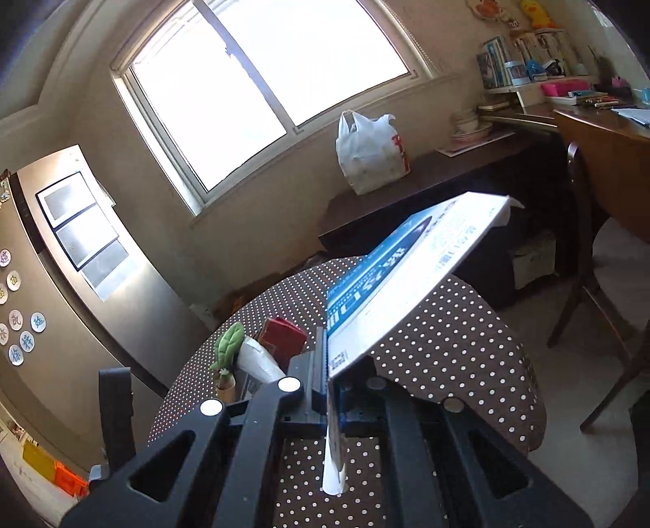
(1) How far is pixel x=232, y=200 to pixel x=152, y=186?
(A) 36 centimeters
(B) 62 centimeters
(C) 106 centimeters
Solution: B
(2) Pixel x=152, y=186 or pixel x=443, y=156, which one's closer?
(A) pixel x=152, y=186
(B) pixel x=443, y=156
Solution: B
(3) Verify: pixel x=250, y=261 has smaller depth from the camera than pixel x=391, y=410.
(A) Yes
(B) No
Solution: B
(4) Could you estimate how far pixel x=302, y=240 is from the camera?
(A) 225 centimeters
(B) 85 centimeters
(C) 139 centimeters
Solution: C
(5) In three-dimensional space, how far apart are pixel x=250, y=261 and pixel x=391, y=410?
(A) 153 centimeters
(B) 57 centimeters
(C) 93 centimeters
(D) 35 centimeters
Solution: A
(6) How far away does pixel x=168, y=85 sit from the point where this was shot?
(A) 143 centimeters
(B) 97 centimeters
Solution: B
